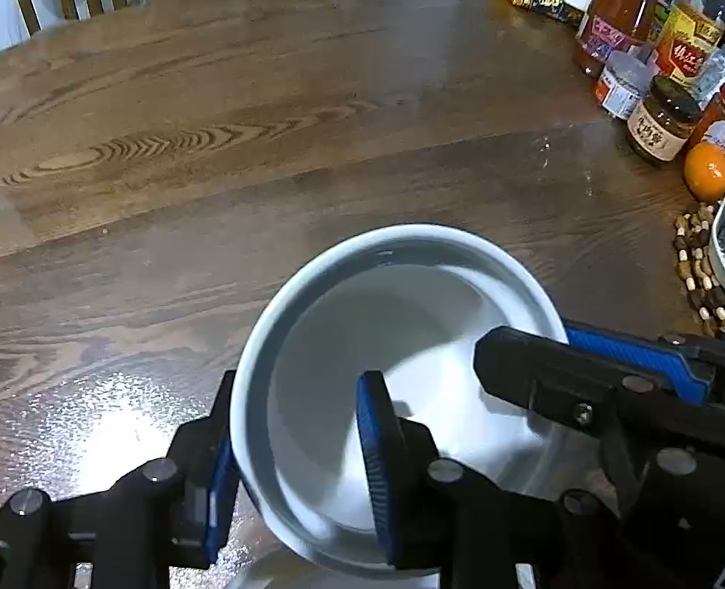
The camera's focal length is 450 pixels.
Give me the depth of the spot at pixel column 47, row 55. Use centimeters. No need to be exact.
I'd estimate 33 cm.

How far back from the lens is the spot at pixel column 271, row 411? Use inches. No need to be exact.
Estimated at 4 in.

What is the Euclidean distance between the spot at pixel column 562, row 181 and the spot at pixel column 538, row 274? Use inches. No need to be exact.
About 4 in, straight-line.

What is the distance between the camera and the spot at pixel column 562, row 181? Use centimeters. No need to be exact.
32 cm.

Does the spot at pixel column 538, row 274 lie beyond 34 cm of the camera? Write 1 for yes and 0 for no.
0

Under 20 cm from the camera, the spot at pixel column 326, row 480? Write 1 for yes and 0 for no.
1

